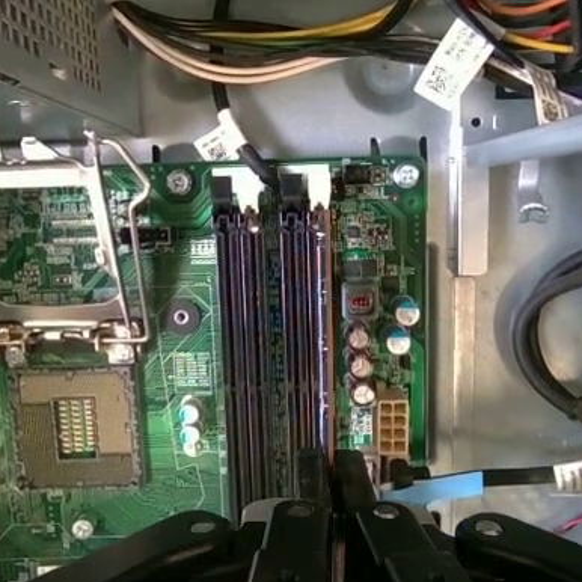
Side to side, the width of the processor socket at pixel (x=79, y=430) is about 1.6 inches.
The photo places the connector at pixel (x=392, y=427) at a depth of 7.5 inches.
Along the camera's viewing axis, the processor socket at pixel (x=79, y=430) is 7.9 inches out.
